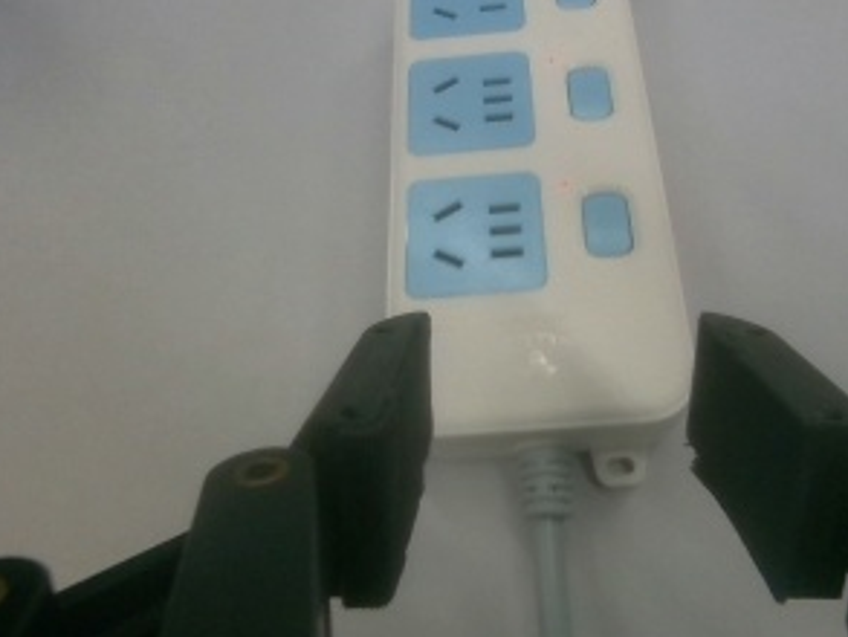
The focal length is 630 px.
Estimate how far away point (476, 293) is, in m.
0.152
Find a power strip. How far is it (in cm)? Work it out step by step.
Location: (531, 247)
Edges: (392, 228), (670, 228)
Size in the image = 670 − 392 = 278 px
Physical size ≈ 7.0 cm
Depth = focal length × physical size ÷ size in the image = 630 × 7.0 ÷ 278 = 15.9 cm
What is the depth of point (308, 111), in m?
0.213
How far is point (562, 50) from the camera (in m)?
0.180
